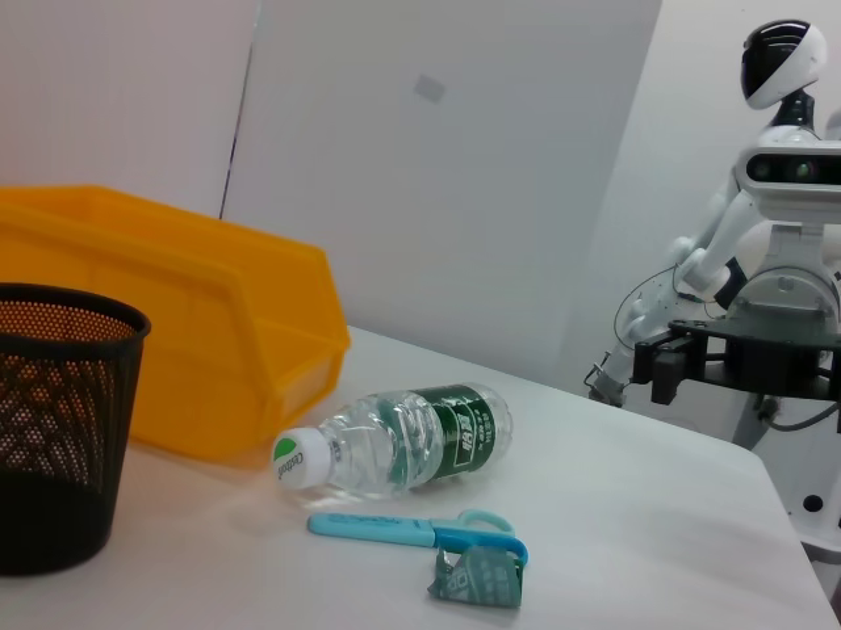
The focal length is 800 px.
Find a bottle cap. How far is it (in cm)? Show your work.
Location: (302, 458)
Opposite edges: (272, 458), (331, 458)
Span in the image = 331 - 272 = 59 px
True span ≈ 3.3 cm
Depth = focal length * true span / span in the image = 800 * 3.3 / 59 = 44.7 cm
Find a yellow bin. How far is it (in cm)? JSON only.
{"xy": [246, 344], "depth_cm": 43.5}
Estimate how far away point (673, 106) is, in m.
2.28
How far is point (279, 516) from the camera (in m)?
0.43
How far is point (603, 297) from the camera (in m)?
2.41
